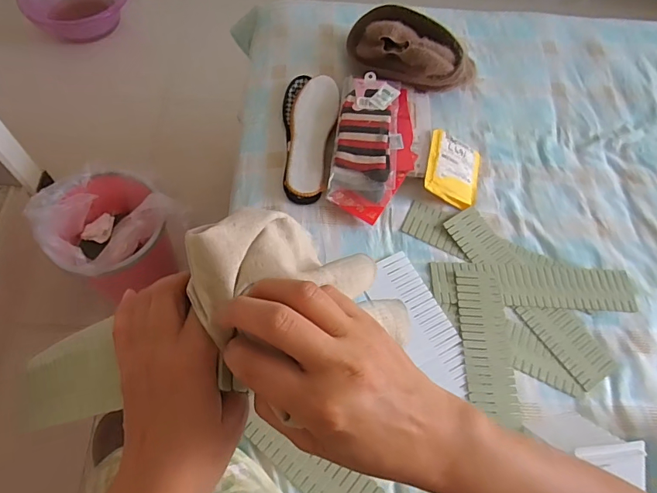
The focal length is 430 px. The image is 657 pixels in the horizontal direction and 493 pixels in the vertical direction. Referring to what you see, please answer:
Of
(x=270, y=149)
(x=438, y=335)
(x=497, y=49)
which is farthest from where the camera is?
(x=497, y=49)

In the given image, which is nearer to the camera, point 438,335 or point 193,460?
point 193,460

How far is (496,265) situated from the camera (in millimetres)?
710

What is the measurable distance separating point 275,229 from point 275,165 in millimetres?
479

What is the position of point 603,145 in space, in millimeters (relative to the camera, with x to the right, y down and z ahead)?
(512, -189, 837)

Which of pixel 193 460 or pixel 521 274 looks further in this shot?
pixel 521 274

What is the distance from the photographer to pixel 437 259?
2.330ft

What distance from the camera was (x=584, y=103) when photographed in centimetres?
86.8

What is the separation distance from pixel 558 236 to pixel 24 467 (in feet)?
4.08

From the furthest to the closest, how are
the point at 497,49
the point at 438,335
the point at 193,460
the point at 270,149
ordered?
1. the point at 497,49
2. the point at 270,149
3. the point at 438,335
4. the point at 193,460

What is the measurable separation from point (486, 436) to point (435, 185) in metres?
0.54

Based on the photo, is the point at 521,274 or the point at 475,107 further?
the point at 475,107

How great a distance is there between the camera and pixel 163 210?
0.93 meters

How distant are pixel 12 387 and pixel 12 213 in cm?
41.9

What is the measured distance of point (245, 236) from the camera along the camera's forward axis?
0.816 ft

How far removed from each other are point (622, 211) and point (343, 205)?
496mm

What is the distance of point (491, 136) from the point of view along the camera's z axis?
824 millimetres

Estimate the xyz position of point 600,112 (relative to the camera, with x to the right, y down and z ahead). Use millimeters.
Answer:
(522, -259, 863)

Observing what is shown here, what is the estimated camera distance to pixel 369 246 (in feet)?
2.30

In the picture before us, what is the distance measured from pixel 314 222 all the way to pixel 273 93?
0.901 feet

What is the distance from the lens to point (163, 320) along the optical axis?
24.9cm

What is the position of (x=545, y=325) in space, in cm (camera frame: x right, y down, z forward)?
(32.5, 11.9, 67.2)

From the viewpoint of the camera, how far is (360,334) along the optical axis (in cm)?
22.1
